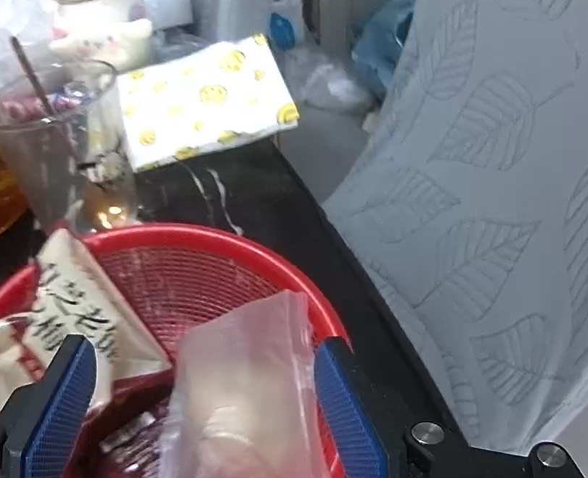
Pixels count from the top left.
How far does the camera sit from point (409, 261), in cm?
approx. 49.6 cm

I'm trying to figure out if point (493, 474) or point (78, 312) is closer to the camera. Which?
point (493, 474)

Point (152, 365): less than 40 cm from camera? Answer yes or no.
yes

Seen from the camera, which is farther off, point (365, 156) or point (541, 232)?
point (365, 156)

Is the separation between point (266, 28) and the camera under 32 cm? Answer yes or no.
no

